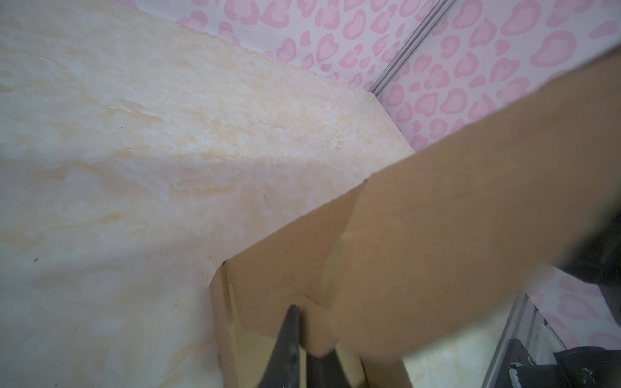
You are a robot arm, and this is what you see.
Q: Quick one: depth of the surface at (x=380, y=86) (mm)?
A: It's about 811 millimetres away.
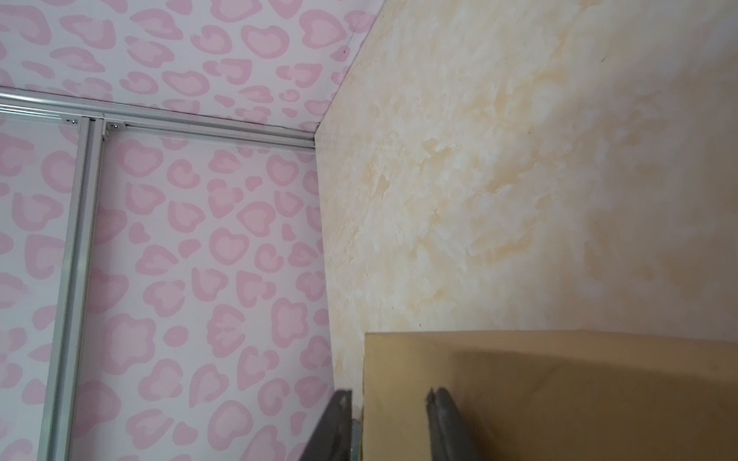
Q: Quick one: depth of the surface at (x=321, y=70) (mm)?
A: It's about 610 millimetres away.
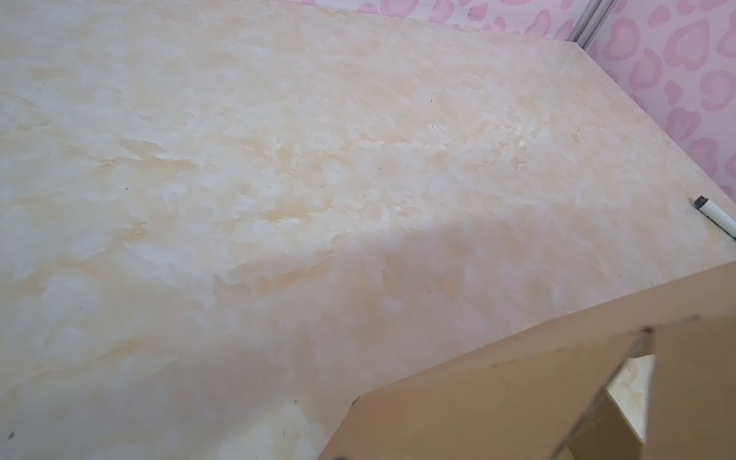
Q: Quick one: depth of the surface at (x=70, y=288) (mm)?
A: It's about 251 millimetres away.
